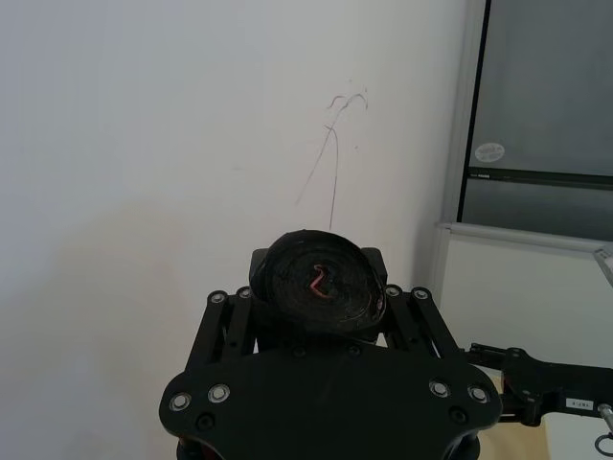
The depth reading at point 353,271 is 14.7 cm.
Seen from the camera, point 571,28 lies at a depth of 88.6 cm.
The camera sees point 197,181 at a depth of 25.6 cm.
